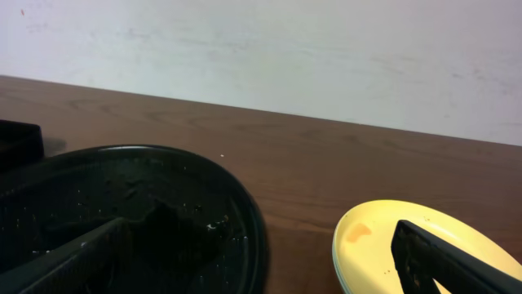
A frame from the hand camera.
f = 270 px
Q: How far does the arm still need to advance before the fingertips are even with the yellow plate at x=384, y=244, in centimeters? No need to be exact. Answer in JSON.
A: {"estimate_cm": 15}
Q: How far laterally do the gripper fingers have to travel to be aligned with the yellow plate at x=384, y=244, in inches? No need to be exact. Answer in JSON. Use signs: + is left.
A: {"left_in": -6}
